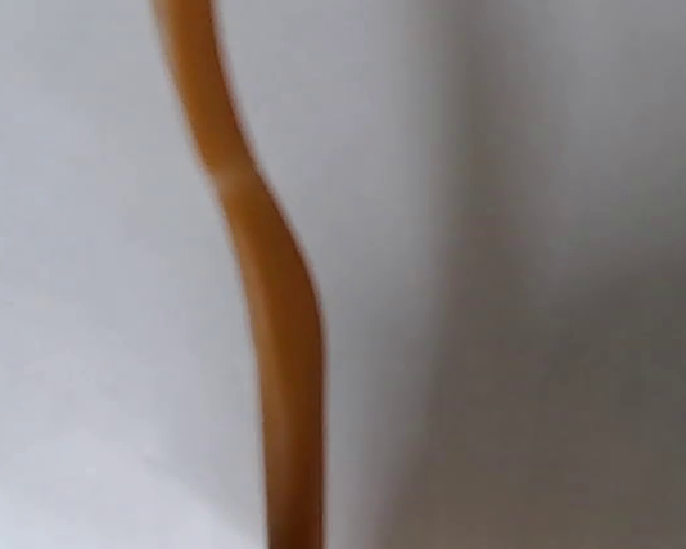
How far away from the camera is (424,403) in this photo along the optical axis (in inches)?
3.66

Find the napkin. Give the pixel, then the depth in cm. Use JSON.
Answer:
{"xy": [654, 170], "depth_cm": 7.5}

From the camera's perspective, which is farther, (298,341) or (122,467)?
(122,467)

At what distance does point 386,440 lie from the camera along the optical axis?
3.80 inches

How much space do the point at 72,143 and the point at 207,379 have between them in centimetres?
3.4

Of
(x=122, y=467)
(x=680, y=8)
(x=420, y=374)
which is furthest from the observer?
(x=122, y=467)

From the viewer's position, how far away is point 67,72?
0.10 meters

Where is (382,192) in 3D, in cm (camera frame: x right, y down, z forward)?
(0.4, -0.8, 8.7)

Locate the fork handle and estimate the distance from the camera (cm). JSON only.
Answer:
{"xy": [262, 247], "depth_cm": 8.2}

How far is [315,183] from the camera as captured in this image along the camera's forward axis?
0.09m

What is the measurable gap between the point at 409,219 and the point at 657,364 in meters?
0.03

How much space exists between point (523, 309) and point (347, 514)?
0.04 metres

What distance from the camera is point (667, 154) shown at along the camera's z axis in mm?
74

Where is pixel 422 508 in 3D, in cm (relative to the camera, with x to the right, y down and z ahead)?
(0.9, 2.7, 9.7)

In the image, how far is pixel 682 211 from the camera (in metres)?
0.07

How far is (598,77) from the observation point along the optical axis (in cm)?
7.5

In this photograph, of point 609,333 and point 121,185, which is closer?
point 609,333

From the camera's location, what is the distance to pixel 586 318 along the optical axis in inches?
3.23

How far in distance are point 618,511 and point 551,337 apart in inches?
0.84
